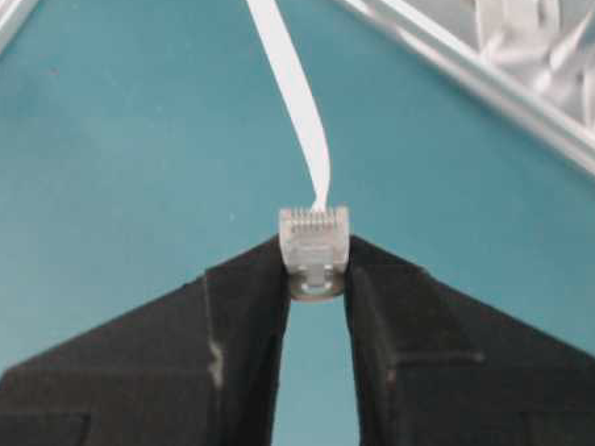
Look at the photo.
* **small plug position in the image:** 313,236
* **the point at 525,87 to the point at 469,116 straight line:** 0.033 m
